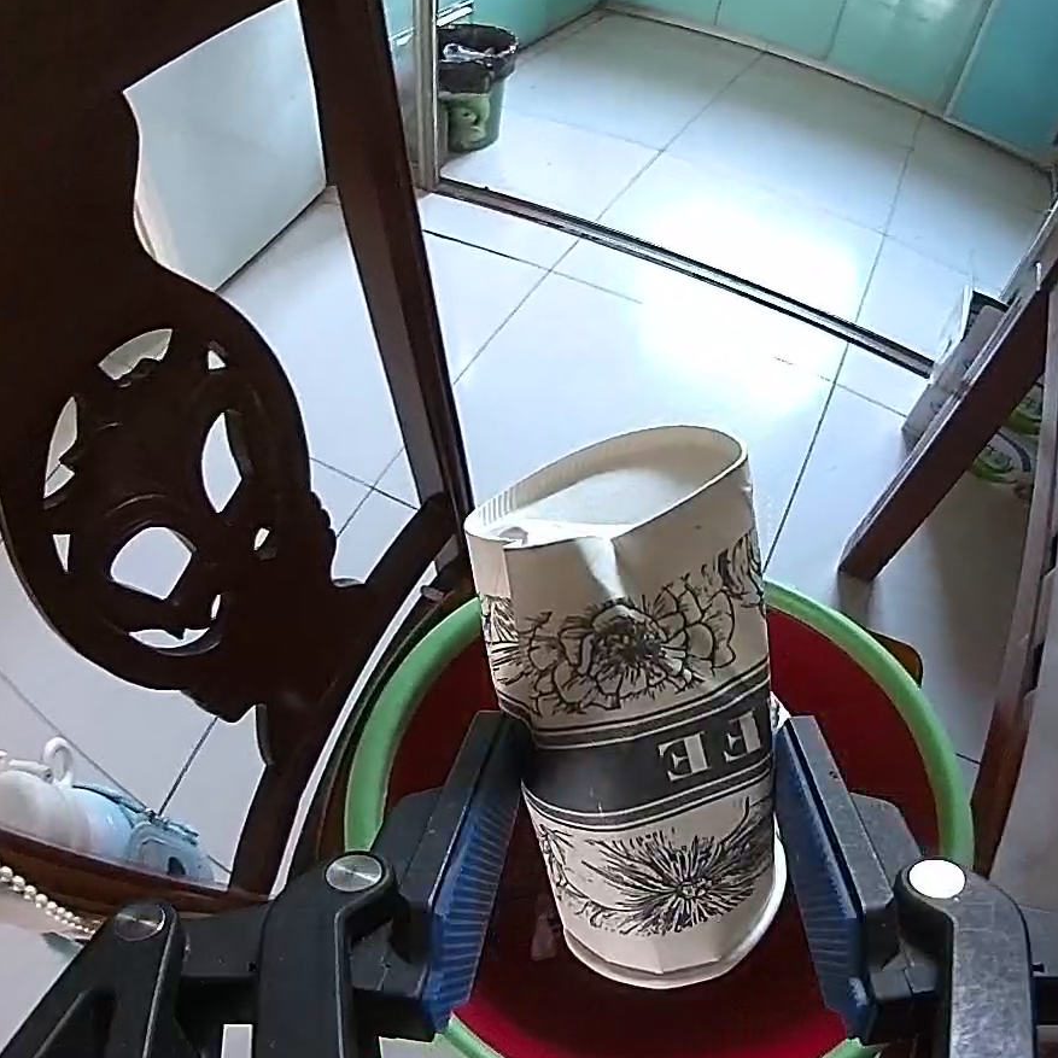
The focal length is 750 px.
Q: If the dark wooden chair @ (33, 234) stays put and the paper cup @ (636, 681) is nudged so they touch, which way is the paper cup @ (636, 681) nudged, right or left, as the camera sees it?
A: Left.
Q: Which would a vertical shutter slit moving right-to-left across the frame expose last, the dark wooden chair @ (33, 234) or the paper cup @ (636, 681)?
A: The dark wooden chair.
Q: Which way should the wrist camera pan, right or left, to push the basin @ (940, 759) out of the image soonest?
A: Left.
Q: Would the paper cup @ (636, 681) need a longer hook than the dark wooden chair @ (33, 234) to pull it in to the camera?
A: No.
